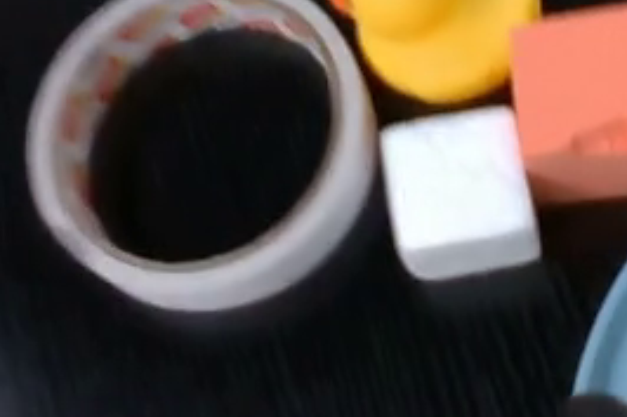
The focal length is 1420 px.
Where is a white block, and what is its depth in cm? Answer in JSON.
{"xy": [456, 177], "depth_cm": 37.3}
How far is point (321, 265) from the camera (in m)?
0.393
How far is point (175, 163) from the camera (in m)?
0.420
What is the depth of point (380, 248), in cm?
39.2
